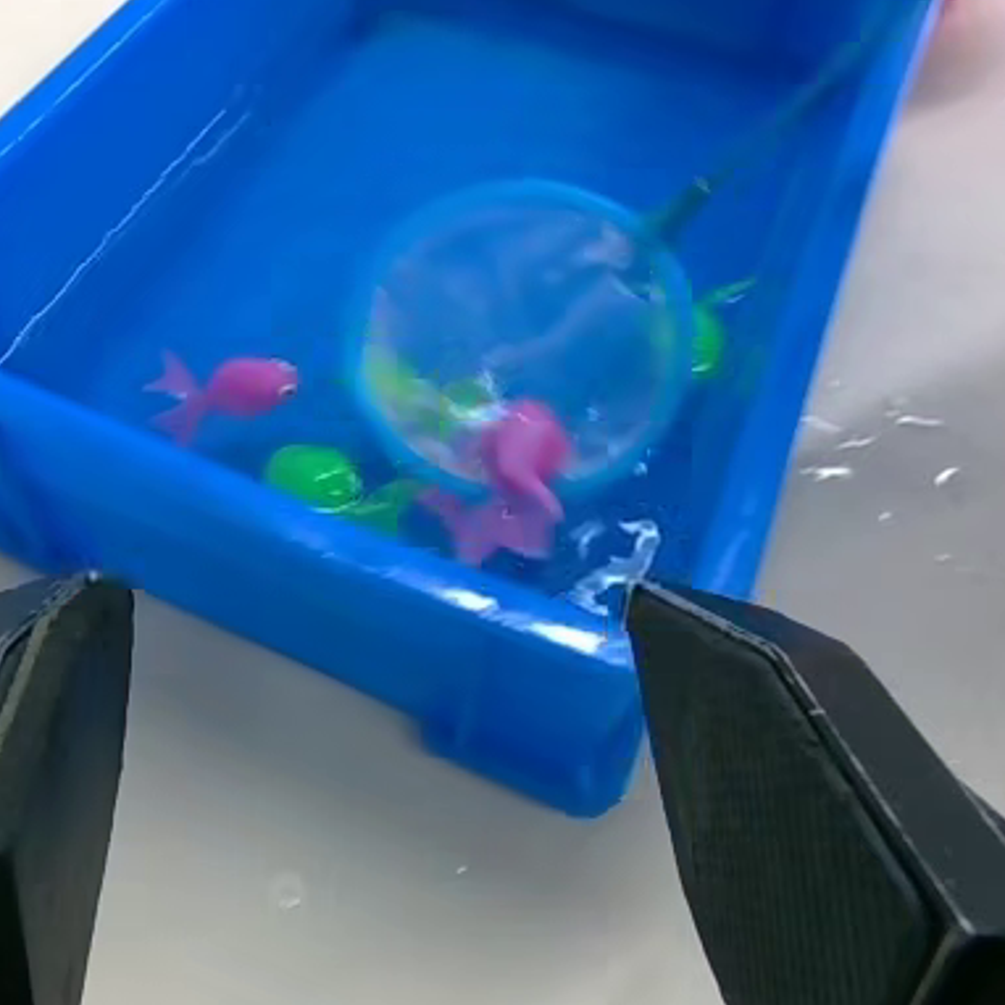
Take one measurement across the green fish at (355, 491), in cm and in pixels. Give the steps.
Real span ≈ 3.6 cm
Opposite edges: (271, 458), (403, 510)
Span in the image = √((403 - 271)² + (510 - 458)²) = 142 px
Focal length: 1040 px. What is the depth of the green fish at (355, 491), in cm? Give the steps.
Distance from the camera = focal length × real span / span in the image = 1040 × 3.6 / 142 = 26.4 cm
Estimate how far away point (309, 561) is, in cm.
18.8
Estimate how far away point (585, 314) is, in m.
0.236
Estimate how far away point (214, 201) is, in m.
0.311
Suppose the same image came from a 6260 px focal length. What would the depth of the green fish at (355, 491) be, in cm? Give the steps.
Distance from the camera = focal length × real span / span in the image = 6260 × 3.6 / 142 = 158.7 cm
